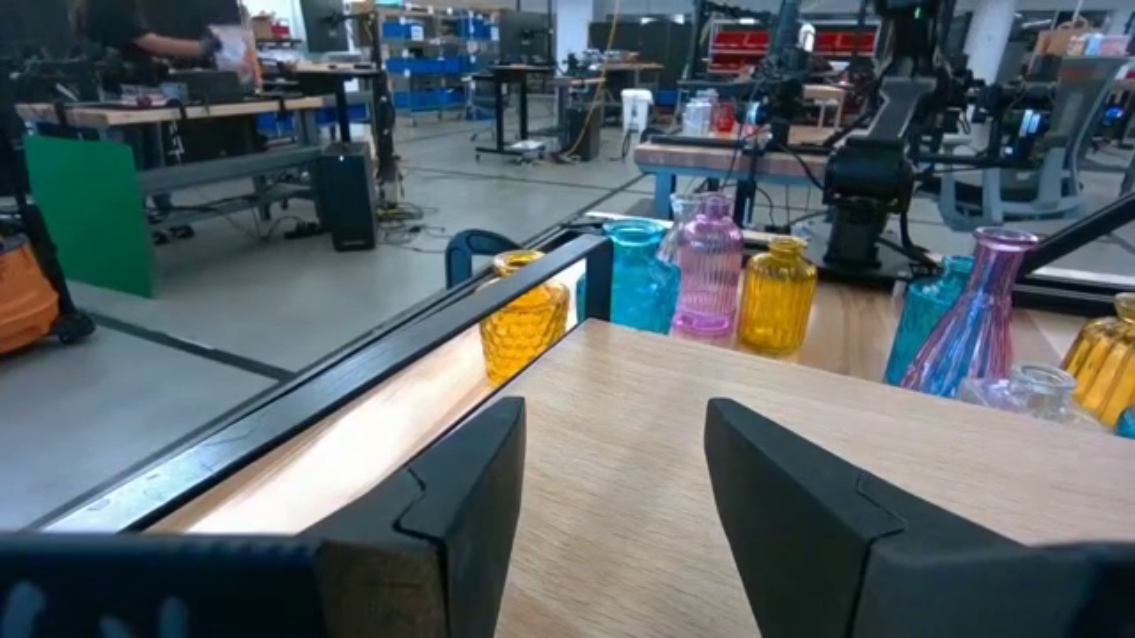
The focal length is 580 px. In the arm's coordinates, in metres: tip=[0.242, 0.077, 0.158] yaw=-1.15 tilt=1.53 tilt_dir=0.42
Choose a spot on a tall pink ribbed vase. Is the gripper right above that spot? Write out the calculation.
Tall pink ribbed vase: pixel (967, 348)
Where the gripper would land: (618, 537)
Gap right in the picture ≈ 0.250 m
Gap up in the picture ≈ 0.246 m
Picture right, in the arm's axes = (cos(yaw), sin(yaw)) = (cos(-1.15), sin(-1.15)) = (0.408, -0.913)
Picture up, in the arm's axes = (-sin(yaw), cos(yaw)) = (0.913, 0.408)
Move = gap right · picture right + gap up · picture up = 0.250 · (0.408, -0.913) + 0.246 · (0.913, 0.408) = (0.327, -0.128) m
Target = tip + move = (0.242, 0.077) + (0.327, -0.128) = (0.569, -0.051) m
Length of the move = √(0.327² + (-0.128)²) = 0.351 m
Lined up (within 0.02 m)? 0.351 ≥ 0.02, so no
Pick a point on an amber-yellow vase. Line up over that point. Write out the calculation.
Amber-yellow vase: pixel (777, 293)
Where the gripper would land: (618, 537)
Gap right in the picture ≈ 0.172 m
Gap up in the picture ≈ 0.383 m
Picture right, in the arm's axes = (cos(yaw), sin(yaw)) = (cos(-1.15), sin(-1.15)) = (0.408, -0.913)
Picture up, in the arm's axes = (-sin(yaw), cos(yaw)) = (0.913, 0.408)
Move = gap right · picture right + gap up · picture up = 0.172 · (0.408, -0.913) + 0.383 · (0.913, 0.408) = (0.420, -0.001) m
Target = tip + move = (0.242, 0.077) + (0.420, -0.001) = (0.662, 0.076) m
Length of the move = √(0.420² + (-0.001)²) = 0.420 m
Lined up to begin with (within 0.02 m)? 0.420 ≥ 0.02, so no
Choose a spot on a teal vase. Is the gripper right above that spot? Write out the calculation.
Teal vase: pixel (931, 293)
Where the gripper would land: (618, 537)
Gap right in the picture ≈ 0.266 m
Gap up in the picture ≈ 0.318 m
Picture right, in the arm's axes = (cos(yaw), sin(yaw)) = (cos(-1.15), sin(-1.15)) = (0.408, -0.913)
Picture up, in the arm's axes = (-sin(yaw), cos(yaw)) = (0.913, 0.408)
Move = gap right · picture right + gap up · picture up = 0.266 · (0.408, -0.913) + 0.318 · (0.913, 0.408) = (0.399, -0.113) m
Target = tip + move = (0.242, 0.077) + (0.399, -0.113) = (0.641, -0.036) m
Length of the move = √(0.399² + (-0.113)²) = 0.415 m
Lined up (within 0.02 m)? 0.415 ≥ 0.02, so no
